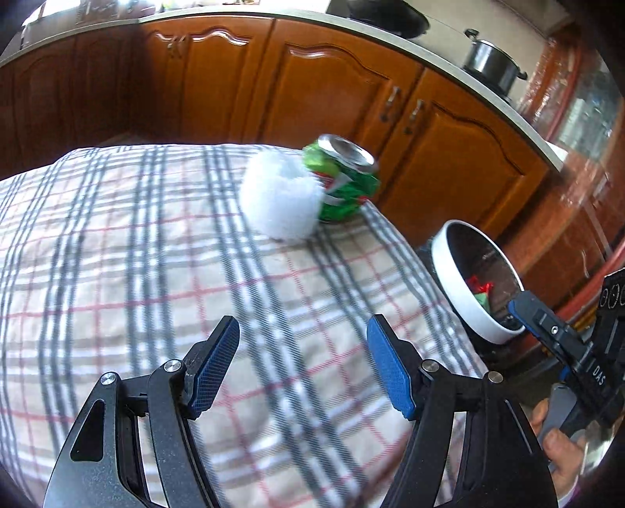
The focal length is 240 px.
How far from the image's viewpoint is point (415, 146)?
0.549 meters

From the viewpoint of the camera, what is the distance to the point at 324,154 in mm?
190

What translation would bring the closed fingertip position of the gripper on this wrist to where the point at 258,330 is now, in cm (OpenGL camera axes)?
(-2.8, -1.4, -2.3)

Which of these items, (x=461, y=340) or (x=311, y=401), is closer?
(x=311, y=401)

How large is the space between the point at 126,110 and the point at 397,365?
1.563 meters

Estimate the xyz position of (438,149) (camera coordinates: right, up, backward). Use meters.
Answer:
(0.370, 0.288, -0.521)

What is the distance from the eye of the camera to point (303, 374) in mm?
142

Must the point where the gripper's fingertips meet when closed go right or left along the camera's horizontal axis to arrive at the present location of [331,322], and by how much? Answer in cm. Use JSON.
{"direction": "right", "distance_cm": 2.3}

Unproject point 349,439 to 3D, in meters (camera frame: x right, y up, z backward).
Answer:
(0.030, -0.114, -0.116)

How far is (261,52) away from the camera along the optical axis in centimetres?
54.2

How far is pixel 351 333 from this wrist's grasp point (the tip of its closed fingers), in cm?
6.0

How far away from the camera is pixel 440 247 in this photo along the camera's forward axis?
0.271 metres

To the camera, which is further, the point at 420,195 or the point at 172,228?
the point at 420,195

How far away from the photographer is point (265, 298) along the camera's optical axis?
17.1 cm

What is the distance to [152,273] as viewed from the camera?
0.152 meters

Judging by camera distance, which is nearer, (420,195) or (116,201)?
(116,201)

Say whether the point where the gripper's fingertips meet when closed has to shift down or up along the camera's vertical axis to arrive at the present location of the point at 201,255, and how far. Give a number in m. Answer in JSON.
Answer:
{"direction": "up", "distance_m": 0.035}

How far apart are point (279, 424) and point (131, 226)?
191mm

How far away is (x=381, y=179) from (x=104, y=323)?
0.707 meters

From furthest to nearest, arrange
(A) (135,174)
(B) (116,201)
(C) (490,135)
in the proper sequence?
(C) (490,135), (A) (135,174), (B) (116,201)

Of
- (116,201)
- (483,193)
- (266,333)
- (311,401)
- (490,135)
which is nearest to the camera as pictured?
(311,401)

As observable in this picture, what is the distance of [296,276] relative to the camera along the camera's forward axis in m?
0.193

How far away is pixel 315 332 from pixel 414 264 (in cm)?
13.0

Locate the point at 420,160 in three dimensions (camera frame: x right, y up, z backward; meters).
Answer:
(0.330, 0.263, -0.567)

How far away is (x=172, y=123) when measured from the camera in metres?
0.859

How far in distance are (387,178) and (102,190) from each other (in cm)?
67.2

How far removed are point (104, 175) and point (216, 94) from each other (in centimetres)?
71.4
